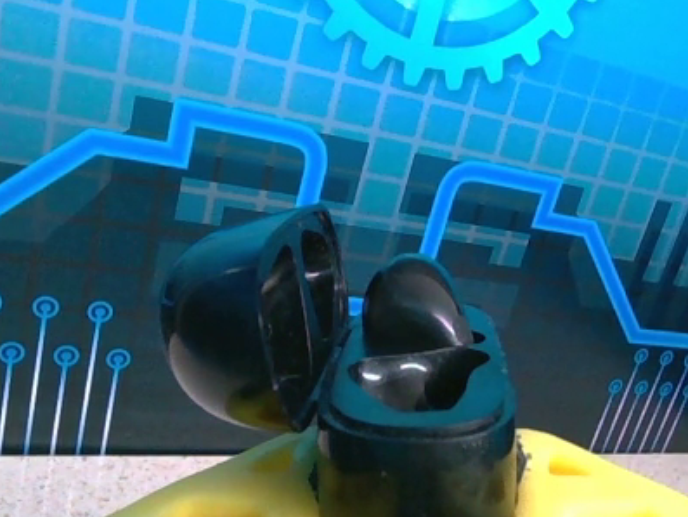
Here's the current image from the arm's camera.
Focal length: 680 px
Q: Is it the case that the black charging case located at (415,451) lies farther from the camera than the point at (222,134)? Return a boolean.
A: False
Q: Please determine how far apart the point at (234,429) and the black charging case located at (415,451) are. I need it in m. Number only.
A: 0.565
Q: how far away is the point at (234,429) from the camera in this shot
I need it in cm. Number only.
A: 60.2
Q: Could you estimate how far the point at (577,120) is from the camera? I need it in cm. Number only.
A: 57.5
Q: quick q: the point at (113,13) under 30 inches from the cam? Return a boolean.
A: True
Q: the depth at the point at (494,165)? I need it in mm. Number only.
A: 570
